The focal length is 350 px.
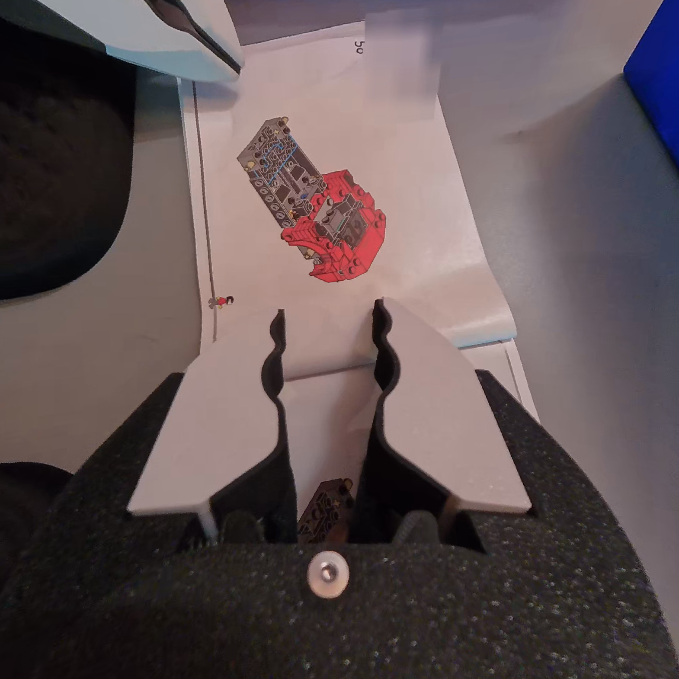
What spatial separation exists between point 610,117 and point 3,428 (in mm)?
311

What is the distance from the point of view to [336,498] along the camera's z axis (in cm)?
13.1

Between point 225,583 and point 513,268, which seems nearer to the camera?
point 225,583

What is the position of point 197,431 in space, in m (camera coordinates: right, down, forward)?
(-0.031, 0.020, 0.076)

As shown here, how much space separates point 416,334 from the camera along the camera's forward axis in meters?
0.108

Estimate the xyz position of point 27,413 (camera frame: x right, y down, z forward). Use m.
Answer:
(-0.132, 0.032, 0.147)

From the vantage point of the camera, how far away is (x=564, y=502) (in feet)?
0.208

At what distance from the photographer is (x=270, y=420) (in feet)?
0.259

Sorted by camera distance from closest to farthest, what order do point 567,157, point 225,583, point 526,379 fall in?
point 225,583
point 526,379
point 567,157

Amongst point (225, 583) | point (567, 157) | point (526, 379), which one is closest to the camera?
point (225, 583)

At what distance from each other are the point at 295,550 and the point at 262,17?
267 mm

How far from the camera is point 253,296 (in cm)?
15.5

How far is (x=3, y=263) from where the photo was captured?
0.149m

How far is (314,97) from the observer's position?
0.596 feet

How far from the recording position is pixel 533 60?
0.182 meters

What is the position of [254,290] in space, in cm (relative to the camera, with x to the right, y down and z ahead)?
(-3.8, -2.2, 15.5)

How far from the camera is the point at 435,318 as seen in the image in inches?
5.83

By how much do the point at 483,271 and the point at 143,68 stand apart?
0.218m

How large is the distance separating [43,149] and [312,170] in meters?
0.126

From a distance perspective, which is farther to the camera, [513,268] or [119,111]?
[119,111]

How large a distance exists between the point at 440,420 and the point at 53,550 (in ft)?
0.244

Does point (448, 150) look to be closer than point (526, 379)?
No

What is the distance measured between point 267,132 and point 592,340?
17.9 cm
